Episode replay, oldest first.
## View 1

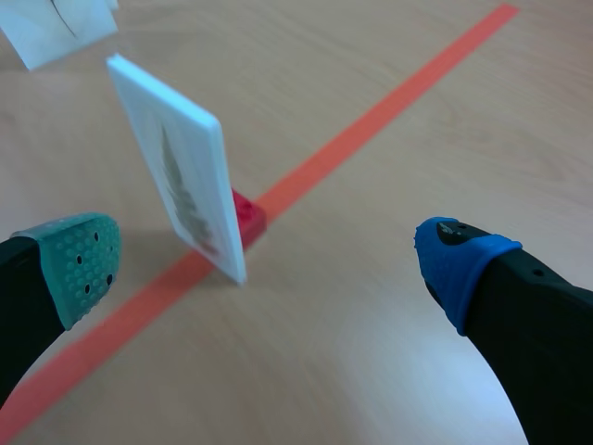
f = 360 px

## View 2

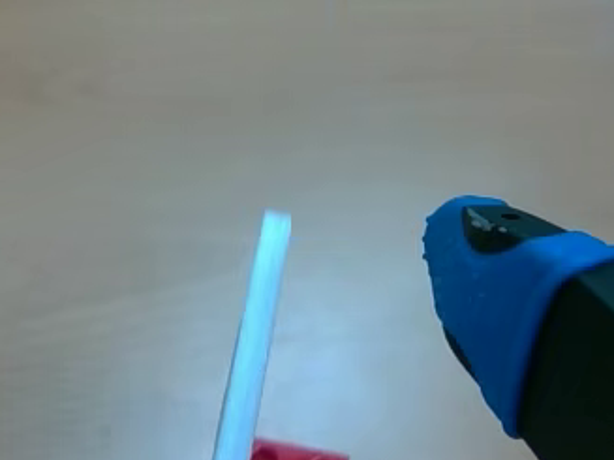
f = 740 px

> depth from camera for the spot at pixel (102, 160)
approximately 292 millimetres
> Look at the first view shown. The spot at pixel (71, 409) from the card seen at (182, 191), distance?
approximately 118 millimetres
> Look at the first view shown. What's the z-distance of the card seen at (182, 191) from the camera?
approximately 172 millimetres
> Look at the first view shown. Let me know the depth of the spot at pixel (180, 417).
approximately 170 millimetres
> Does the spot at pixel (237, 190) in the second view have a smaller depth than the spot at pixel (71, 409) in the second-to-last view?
no
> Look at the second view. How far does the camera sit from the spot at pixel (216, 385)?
approximately 242 millimetres
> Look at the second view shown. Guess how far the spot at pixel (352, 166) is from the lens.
approximately 303 millimetres
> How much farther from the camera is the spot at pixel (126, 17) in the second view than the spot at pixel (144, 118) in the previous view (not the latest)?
197 millimetres
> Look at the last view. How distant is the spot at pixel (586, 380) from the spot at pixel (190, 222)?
approximately 205 millimetres
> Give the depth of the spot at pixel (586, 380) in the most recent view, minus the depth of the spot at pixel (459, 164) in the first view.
-163 millimetres
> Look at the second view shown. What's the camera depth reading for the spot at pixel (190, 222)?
approximately 278 millimetres
